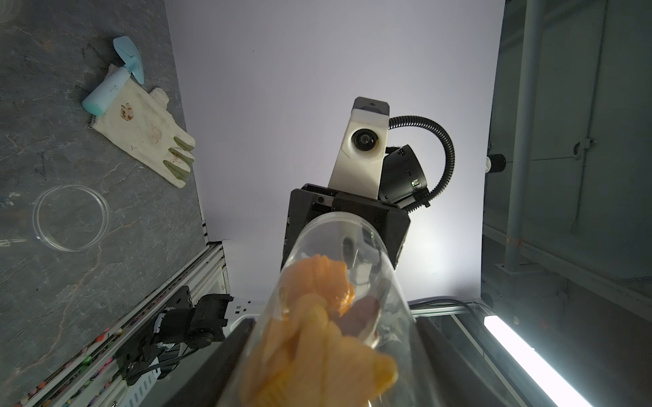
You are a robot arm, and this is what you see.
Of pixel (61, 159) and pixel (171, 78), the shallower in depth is pixel (61, 159).
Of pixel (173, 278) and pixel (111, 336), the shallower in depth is pixel (111, 336).
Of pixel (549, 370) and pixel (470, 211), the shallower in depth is pixel (549, 370).
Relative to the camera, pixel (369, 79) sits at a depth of six hundred eighty-six millimetres.
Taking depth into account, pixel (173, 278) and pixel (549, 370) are nine hundred twenty-four millimetres apart.
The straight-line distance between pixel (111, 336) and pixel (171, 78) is five hundred thirty-two millimetres.
